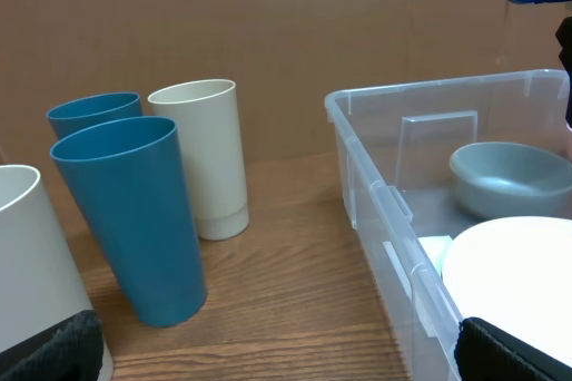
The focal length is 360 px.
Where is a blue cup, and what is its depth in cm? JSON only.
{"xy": [117, 159], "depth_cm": 23.1}
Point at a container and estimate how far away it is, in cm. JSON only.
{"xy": [406, 123], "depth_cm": 43.5}
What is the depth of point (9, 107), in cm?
55.9
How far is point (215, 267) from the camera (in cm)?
38.4
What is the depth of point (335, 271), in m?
0.361
